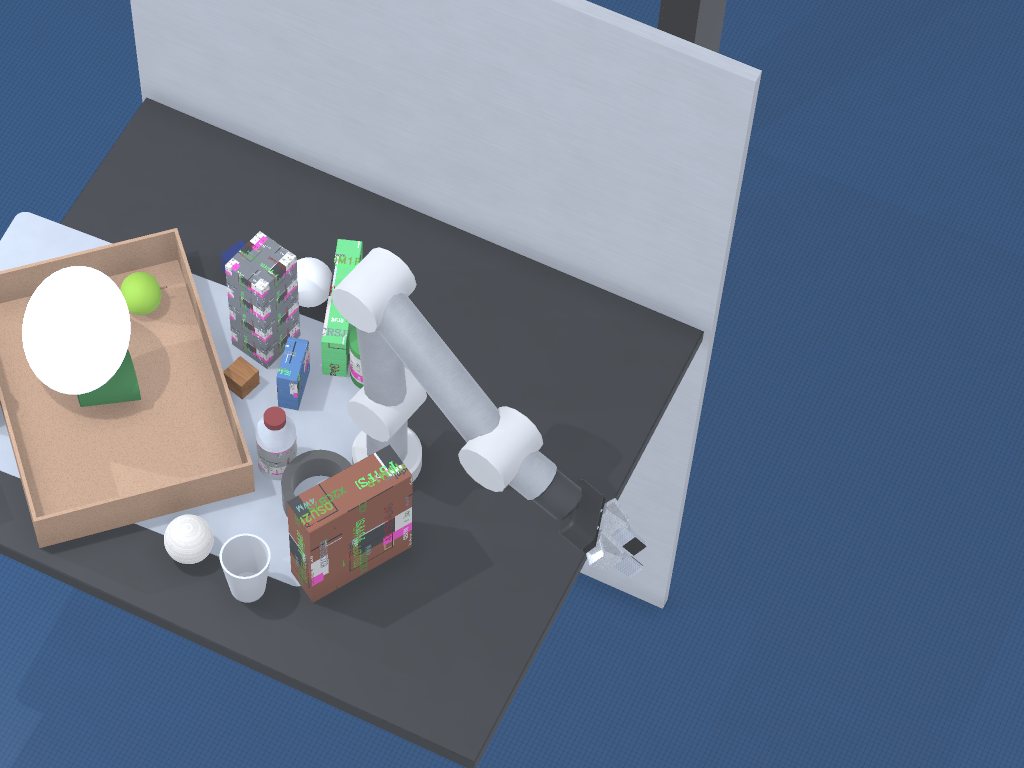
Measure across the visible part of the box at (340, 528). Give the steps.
Physical size ≈ 19.2 cm
Edge pixels: (290, 557), (411, 488)
Size in pixels = √((411 − 290)² + (557 − 488)²) = 139 px
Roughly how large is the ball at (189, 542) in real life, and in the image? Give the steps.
Physical size ≈ 6.5 cm
Edge pixels: (189, 514), (189, 563)
Size in pixels = 563 − 514 = 49 px
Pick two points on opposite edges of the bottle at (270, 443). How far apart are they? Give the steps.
Physical size ≈ 5.4 cm
Edge pixels: (256, 444), (296, 442)
Size in pixels = √((296 − 256)² + (444 − 442)²) = 40 px
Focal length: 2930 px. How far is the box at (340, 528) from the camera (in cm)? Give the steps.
Depth = focal length × physical size ÷ size in pixels = 2930 × 19.2 ÷ 139 = 404.7 cm
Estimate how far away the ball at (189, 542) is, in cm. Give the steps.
Depth = focal length × physical size ÷ size in pixels = 2930 × 6.5 ÷ 49 = 388.7 cm
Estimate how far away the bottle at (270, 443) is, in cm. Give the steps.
Depth = focal length × physical size ÷ size in pixels = 2930 × 5.4 ÷ 40 = 395.6 cm
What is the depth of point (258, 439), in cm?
394.9
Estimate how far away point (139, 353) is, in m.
4.112
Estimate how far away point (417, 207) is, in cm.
425.8
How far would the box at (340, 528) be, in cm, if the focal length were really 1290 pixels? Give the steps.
Depth = focal length × physical size ÷ size in pixels = 1290 × 19.2 ÷ 139 = 178.2 cm
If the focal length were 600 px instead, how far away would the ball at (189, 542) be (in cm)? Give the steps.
Depth = focal length × physical size ÷ size in pixels = 600 × 6.5 ÷ 49 = 79.6 cm
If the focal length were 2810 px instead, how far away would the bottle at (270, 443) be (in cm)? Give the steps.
Depth = focal length × physical size ÷ size in pixels = 2810 × 5.4 ÷ 40 = 379.4 cm
